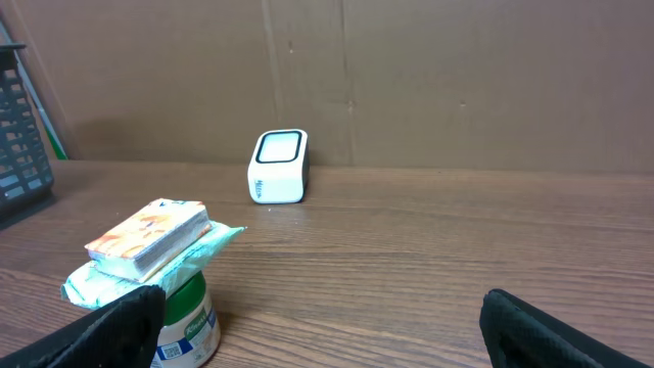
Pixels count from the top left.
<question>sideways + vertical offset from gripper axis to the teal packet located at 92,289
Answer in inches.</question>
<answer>You'd move 6.4 inches to the left and 3.7 inches down.</answer>
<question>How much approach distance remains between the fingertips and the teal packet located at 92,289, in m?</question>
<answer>Something like 0.105 metres.</answer>
